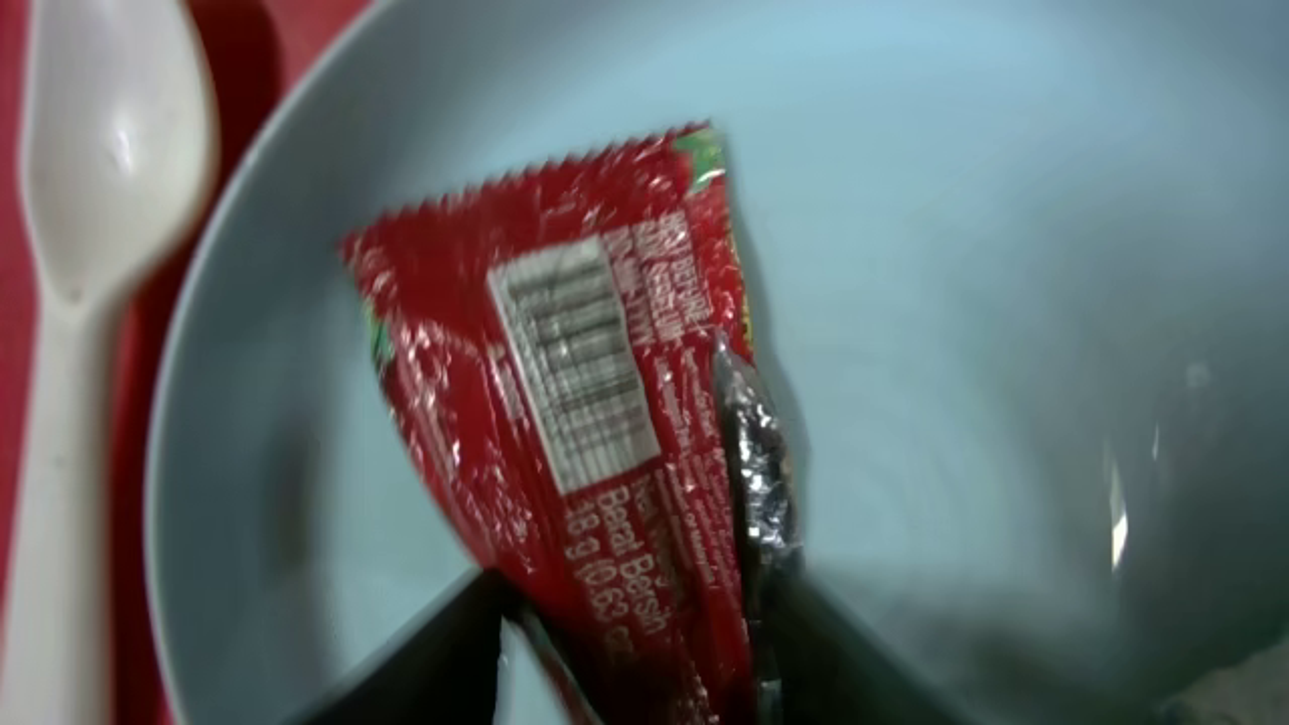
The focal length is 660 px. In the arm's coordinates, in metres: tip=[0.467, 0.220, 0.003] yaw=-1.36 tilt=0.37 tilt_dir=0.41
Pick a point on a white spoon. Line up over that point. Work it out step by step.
White spoon: at (117, 113)
Going straight down, the gripper lands at: (636, 600)
Error right in the image ≈ -0.082 m
Error up in the image ≈ 0.072 m
Image right, in the arm's axes = (cos(yaw), sin(yaw)) = (cos(-1.36), sin(-1.36)) = (0.209, -0.978)
Image up, in the arm's axes = (-sin(yaw), cos(yaw)) = (0.978, 0.209)
Move = error right × image right + error up × image up = -0.082 × (0.209, -0.978) + 0.072 × (0.978, 0.209) = (0.053, 0.095) m
Goal = tip + move = (0.467, 0.220) + (0.053, 0.095) = (0.520, 0.315) m
Length of the move = √(0.053² + 0.095²) = 0.109 m
Lined up to begin with (within 0.02 m)? 0.109 ≥ 0.02, so no
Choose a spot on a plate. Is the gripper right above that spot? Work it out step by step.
Plate: at (1010, 160)
Going straight down, the gripper lands at: (636, 600)
Error right in the image ≈ 0.049 m
Error up in the image ≈ 0.062 m
Image right, in the arm's axes = (cos(yaw), sin(yaw)) = (cos(-1.36), sin(-1.36)) = (0.209, -0.978)
Image up, in the arm's axes = (-sin(yaw), cos(yaw)) = (0.978, 0.209)
Move = error right × image right + error up × image up = 0.049 × (0.209, -0.978) + 0.062 × (0.978, 0.209) = (0.071, -0.035) m
Goal = tip + move = (0.467, 0.220) + (0.071, -0.035) = (0.538, 0.185) m
Length of the move = √(0.071² + (-0.035)²) = 0.079 m
Lined up (within 0.02 m)? 0.079 ≥ 0.02, so no
